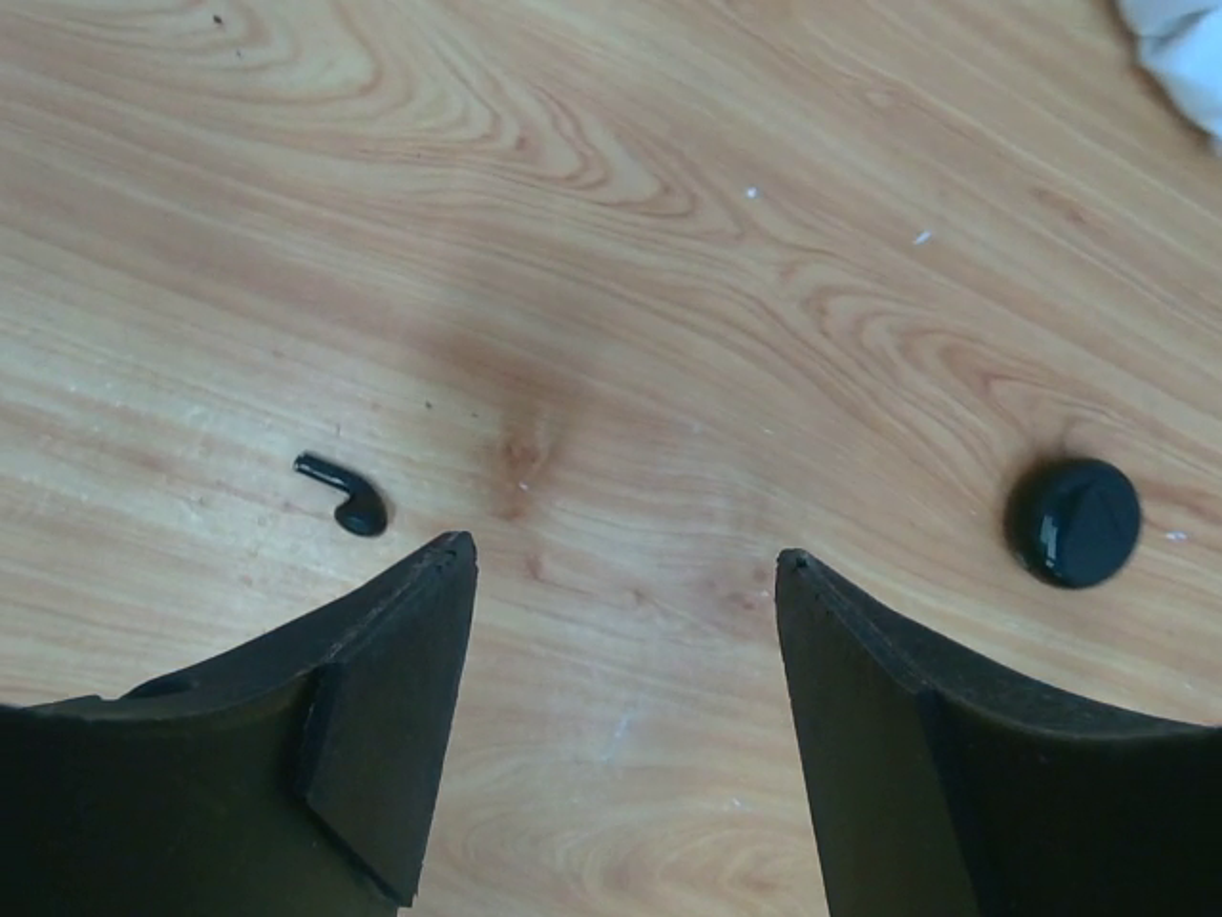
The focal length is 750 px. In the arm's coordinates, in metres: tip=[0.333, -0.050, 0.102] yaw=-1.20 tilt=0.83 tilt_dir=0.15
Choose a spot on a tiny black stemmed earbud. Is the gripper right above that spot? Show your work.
Tiny black stemmed earbud: at (363, 514)
Spot straight below the gripper: (557, 502)
Error right in the picture ≈ -0.058 m
Error up in the picture ≈ -0.003 m
Picture right, in the arm's axes = (cos(yaw), sin(yaw)) = (cos(-1.20), sin(-1.20)) = (0.362, -0.932)
Picture up, in the arm's axes = (-sin(yaw), cos(yaw)) = (0.932, 0.362)
Move = error right × picture right + error up × picture up = -0.058 × (0.362, -0.932) + (-0.003) × (0.932, 0.362) = (-0.024, 0.053) m
Target = tip + move = (0.333, -0.050) + (-0.024, 0.053) = (0.309, 0.003) m
Distance to move = √((-0.024)² + 0.053²) = 0.058 m
Lined up (within 0.02 m)? 0.058 ≥ 0.02, so no
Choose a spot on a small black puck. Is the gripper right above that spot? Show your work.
Small black puck: at (1075, 511)
Spot straight below the gripper: (557, 502)
Error right in the picture ≈ 0.182 m
Error up in the picture ≈ -0.002 m
Picture right, in the arm's axes = (cos(yaw), sin(yaw)) = (cos(-1.20), sin(-1.20)) = (0.362, -0.932)
Picture up, in the arm's axes = (-sin(yaw), cos(yaw)) = (0.932, 0.362)
Move = error right × picture right + error up × picture up = 0.182 × (0.362, -0.932) + (-0.002) × (0.932, 0.362) = (0.064, -0.170) m
Target = tip + move = (0.333, -0.050) + (0.064, -0.170) = (0.397, -0.220) m
Distance to move = √(0.064² + (-0.170)²) = 0.182 m
Lined up (within 0.02 m)? 0.182 ≥ 0.02, so no
